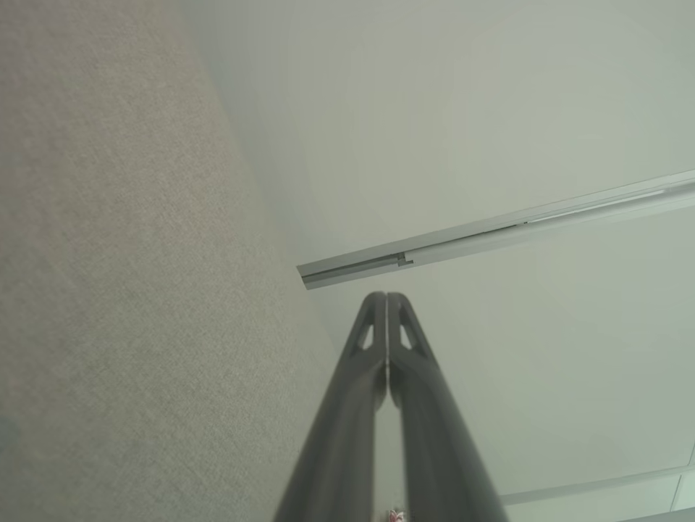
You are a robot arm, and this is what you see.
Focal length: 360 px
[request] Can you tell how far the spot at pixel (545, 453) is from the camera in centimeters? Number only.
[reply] 96.6
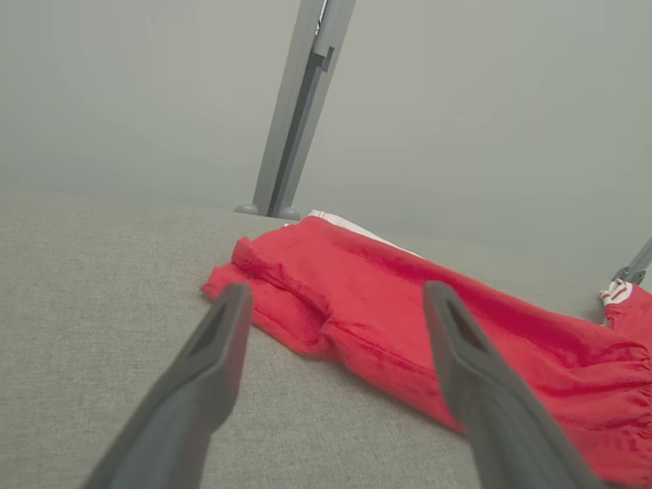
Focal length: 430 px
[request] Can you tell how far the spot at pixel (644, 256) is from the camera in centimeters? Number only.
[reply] 103.6
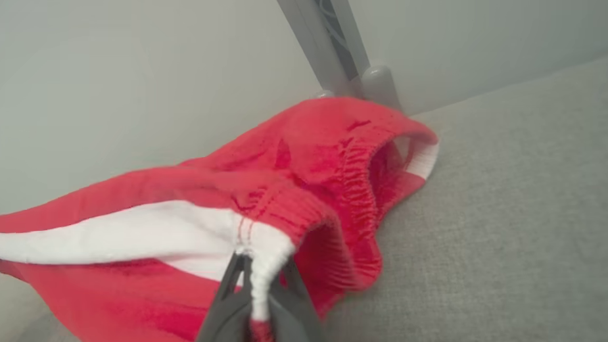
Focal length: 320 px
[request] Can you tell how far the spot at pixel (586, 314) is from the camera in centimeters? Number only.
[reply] 13.3
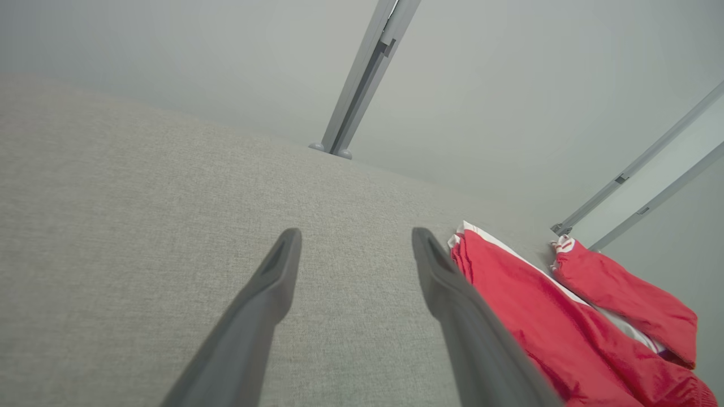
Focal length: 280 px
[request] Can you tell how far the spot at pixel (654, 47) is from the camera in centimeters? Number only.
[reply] 61.9
